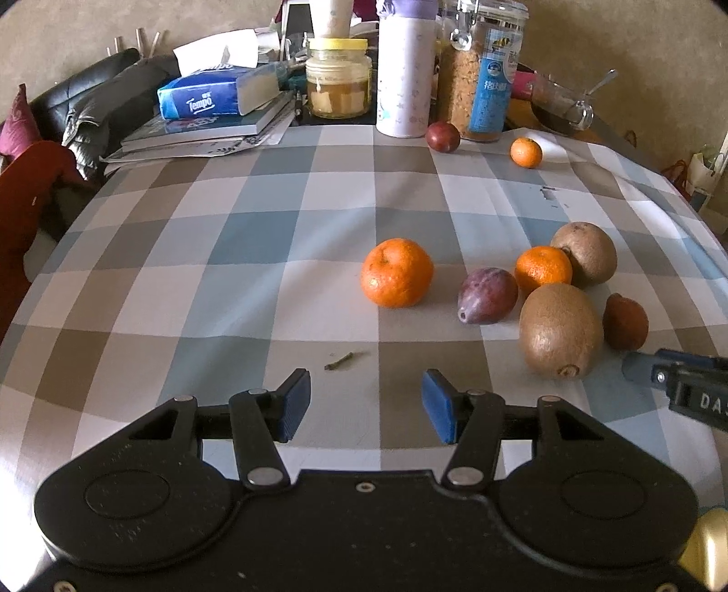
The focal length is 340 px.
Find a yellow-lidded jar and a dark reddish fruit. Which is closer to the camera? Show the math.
Yellow-lidded jar: at (340, 64), depth ≈ 35.3 cm
Dark reddish fruit: at (489, 293), depth ≈ 18.7 cm
Comparison: 18.7 < 35.3
Answer: dark reddish fruit
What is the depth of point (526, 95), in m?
0.496
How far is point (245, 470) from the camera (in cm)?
6.1
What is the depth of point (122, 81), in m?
0.490
